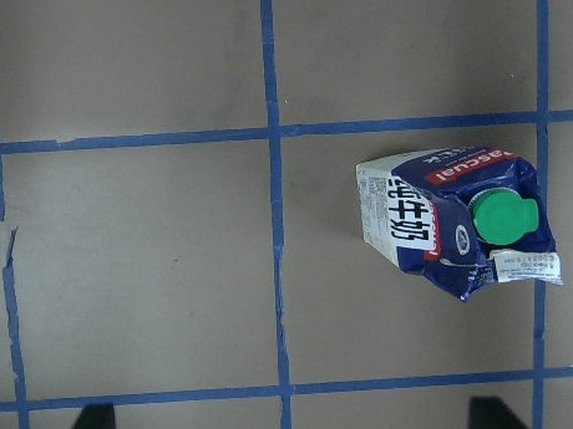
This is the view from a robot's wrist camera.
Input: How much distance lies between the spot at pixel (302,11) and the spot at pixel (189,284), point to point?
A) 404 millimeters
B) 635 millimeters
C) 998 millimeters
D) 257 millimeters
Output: D
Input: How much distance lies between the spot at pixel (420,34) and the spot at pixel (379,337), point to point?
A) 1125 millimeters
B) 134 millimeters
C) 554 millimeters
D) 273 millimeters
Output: D
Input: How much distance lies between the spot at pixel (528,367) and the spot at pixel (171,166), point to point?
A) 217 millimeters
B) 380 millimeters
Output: B
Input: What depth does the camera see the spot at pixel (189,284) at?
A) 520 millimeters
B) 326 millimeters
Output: A
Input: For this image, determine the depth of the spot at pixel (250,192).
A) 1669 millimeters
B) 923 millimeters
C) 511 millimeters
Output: C
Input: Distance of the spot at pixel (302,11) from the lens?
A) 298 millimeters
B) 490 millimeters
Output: B
